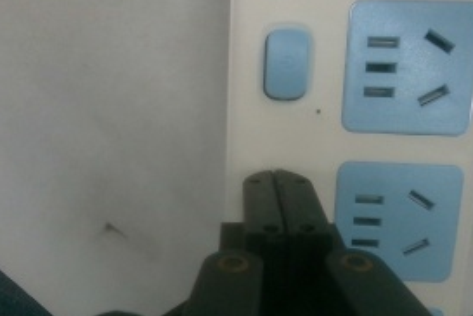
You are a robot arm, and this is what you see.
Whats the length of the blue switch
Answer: 1.8 cm
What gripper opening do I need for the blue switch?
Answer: 1.2 cm
